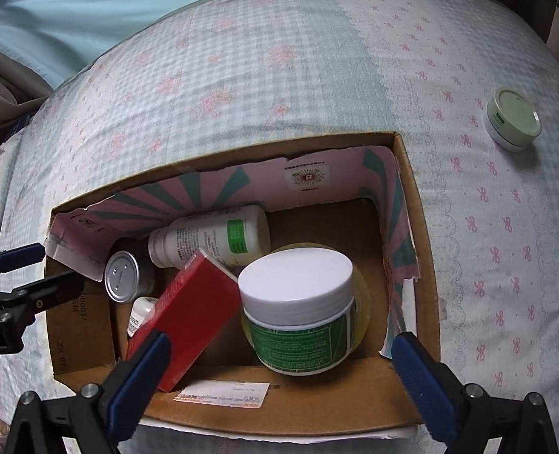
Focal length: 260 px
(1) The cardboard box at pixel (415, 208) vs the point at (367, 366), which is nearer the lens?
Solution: cardboard box at pixel (415, 208)
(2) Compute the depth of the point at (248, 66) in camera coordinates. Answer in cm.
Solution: 29.9
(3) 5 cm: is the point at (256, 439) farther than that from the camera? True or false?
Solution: true
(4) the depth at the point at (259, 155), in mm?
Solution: 158
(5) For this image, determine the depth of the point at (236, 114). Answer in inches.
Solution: 11.1
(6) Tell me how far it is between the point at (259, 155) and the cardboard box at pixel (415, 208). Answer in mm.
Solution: 96
